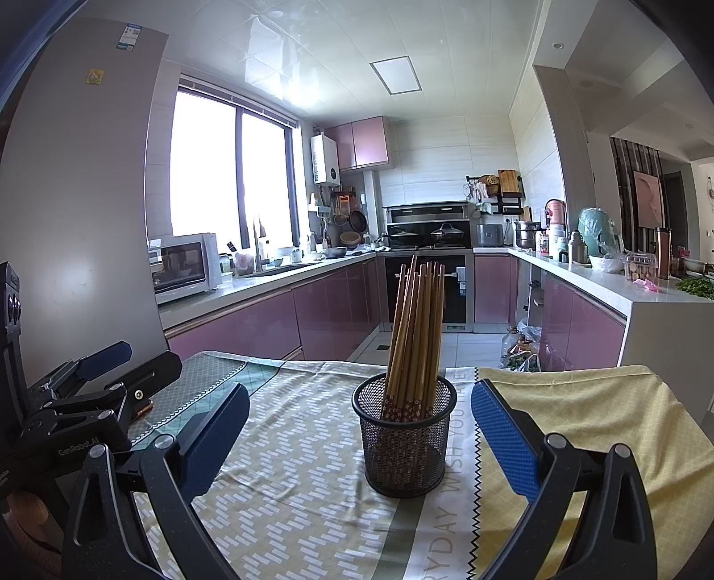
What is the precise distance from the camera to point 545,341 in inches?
44.56

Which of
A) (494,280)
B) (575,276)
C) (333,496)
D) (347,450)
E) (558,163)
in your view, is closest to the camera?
(333,496)

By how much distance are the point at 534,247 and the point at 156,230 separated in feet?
8.13

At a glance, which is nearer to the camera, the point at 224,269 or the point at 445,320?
the point at 224,269

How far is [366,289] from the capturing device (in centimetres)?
243.6

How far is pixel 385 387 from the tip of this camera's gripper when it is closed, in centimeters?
13.3

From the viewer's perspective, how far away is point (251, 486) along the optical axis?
22.6 cm

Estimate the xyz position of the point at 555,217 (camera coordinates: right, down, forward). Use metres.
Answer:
(1.269, -0.587, 1.362)

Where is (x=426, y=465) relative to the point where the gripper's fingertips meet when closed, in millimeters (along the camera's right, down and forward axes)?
(57, 97, 72)

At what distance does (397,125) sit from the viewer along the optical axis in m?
2.60

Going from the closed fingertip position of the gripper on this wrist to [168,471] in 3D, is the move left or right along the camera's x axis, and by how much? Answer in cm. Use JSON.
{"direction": "left", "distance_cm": 5.3}

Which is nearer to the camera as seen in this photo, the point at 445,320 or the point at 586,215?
the point at 586,215

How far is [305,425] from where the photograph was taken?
33.3cm

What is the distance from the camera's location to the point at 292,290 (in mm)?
1336

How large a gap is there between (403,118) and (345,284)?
2068mm

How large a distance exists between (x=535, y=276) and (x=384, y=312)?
1.48 metres

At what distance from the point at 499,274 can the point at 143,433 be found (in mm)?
2501

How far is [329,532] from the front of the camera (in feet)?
0.57

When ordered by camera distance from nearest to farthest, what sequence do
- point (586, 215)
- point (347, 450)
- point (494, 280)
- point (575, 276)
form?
point (347, 450), point (575, 276), point (586, 215), point (494, 280)

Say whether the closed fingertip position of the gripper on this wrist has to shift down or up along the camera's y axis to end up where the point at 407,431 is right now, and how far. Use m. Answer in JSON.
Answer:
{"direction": "down", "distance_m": 0.054}

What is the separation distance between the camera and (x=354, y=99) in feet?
6.53

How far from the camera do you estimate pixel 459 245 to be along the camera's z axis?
2411 millimetres

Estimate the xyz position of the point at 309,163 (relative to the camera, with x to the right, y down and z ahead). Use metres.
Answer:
(-0.487, -1.438, 2.420)

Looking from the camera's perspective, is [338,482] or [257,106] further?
[257,106]

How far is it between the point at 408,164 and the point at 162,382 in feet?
10.24

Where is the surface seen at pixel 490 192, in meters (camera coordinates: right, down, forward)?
(1.363, -1.211, 2.422)

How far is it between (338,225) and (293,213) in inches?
22.61
